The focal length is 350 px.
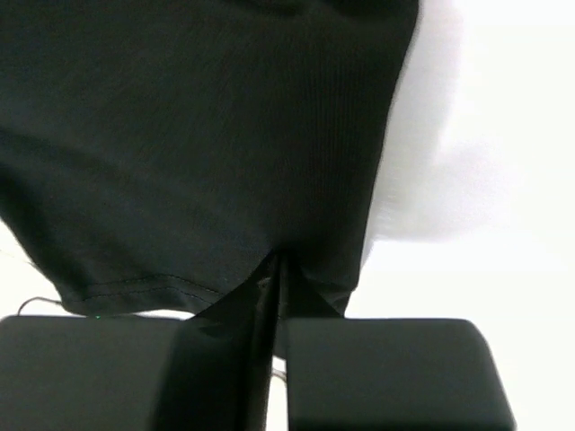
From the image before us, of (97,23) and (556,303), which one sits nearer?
(97,23)

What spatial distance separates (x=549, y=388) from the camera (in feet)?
0.53

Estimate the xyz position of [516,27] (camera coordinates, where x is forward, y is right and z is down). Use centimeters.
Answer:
(7.0, 4.5, -3.8)

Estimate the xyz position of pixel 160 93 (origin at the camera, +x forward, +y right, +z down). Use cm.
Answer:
(10.9, -4.2, -3.7)

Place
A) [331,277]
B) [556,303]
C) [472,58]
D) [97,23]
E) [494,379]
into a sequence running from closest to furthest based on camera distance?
1. [494,379]
2. [472,58]
3. [97,23]
4. [556,303]
5. [331,277]

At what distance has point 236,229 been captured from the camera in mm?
144

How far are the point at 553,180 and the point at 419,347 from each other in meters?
0.08

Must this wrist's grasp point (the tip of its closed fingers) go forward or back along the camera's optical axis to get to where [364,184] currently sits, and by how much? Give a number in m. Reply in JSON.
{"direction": "back", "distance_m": 0.036}

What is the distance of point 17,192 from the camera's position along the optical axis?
16.6 cm

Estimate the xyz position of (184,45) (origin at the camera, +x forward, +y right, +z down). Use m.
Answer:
(0.095, -0.030, -0.045)

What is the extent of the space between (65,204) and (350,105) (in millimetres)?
152

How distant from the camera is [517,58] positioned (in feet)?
0.24

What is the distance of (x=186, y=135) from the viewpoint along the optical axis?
0.385ft

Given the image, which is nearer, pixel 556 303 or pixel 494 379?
pixel 494 379

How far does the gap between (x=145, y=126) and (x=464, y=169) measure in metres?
0.10

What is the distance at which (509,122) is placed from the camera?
8.4 cm

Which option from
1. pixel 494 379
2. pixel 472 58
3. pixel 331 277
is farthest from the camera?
pixel 331 277

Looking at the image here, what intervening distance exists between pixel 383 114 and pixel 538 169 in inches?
1.66

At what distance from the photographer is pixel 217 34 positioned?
90mm

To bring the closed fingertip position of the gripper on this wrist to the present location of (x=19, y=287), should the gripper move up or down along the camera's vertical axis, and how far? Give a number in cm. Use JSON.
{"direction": "down", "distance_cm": 11.0}

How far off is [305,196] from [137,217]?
0.298 ft

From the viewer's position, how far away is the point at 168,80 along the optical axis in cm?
10.5

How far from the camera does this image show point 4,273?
1.910ft

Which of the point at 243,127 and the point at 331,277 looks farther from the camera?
the point at 331,277

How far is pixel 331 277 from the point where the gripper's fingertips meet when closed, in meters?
0.02

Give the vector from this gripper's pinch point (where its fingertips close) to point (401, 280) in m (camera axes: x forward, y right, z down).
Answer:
(0.000, 0.051, 0.010)

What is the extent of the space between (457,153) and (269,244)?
0.255 feet
